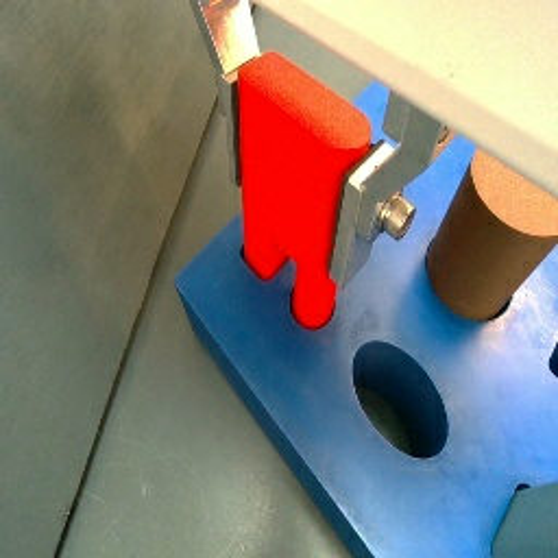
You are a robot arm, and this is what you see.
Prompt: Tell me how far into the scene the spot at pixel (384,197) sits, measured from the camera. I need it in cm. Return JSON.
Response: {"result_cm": 10.3}

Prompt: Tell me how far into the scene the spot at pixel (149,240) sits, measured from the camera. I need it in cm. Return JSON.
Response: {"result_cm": 23.0}

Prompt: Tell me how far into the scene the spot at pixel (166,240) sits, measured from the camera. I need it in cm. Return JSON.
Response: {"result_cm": 24.8}

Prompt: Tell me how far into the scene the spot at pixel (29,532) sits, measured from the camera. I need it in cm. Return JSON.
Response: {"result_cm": 16.1}

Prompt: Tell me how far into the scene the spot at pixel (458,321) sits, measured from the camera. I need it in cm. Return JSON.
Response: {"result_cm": 16.2}

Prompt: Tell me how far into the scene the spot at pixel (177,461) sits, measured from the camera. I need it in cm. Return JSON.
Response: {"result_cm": 18.8}

